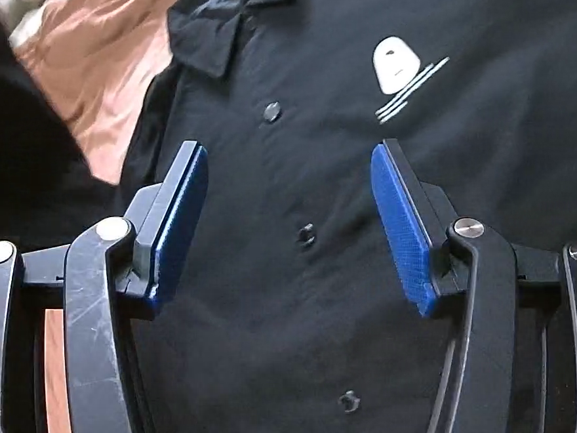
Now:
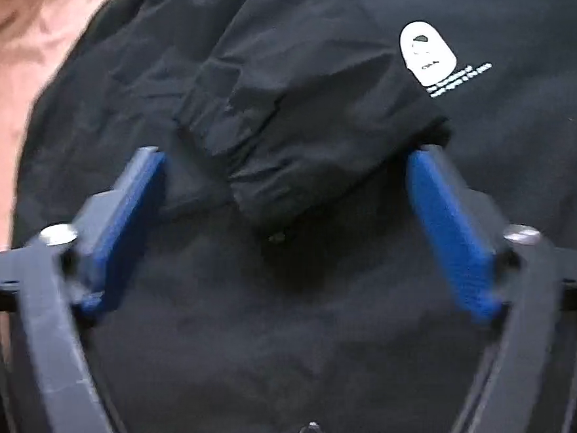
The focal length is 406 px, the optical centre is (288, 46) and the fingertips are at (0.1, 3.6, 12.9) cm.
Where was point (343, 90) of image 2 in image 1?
[332, 114]
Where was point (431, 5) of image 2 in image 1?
[397, 19]
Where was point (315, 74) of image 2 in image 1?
[311, 105]
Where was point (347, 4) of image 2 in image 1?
[330, 37]
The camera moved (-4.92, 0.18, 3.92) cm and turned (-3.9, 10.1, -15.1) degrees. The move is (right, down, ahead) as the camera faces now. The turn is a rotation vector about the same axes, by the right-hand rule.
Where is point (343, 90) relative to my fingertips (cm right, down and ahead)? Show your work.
In image 1: (332, 114)
Lens distortion: small
Corrected for the turn = (332, 114) rotated by (3.9, -10.1, 15.1) degrees = (245, 86)
Disparity in x = 245 - 343 = -98 px
Pixels from centre = 245 - 288 = -43 px
Depth = (focal length * move right - pixels from centre * move ahead) / disparity = (406 * (-4.92) - (-43) * 3.92) / (-98) = (-1997.52 - (-168.56)) / (-98) = -1828.96 / (-98) = 18.7 cm
Right of the camera = (x - centre x) * depth / focal length = (343 - 288) * 18.7 / 406 = 2.5 cm
Down from the camera = (y - centre y) * depth / focal length = (90 - 46) * 18.7 / 406 = 2.0 cm
Offset = (right, down, depth) - fingertips = (2.5, 2.0, 18.7) - (0.1, 3.6, 12.9) = (2.4, -1.6, 5.8) cm
Between the fingers? no
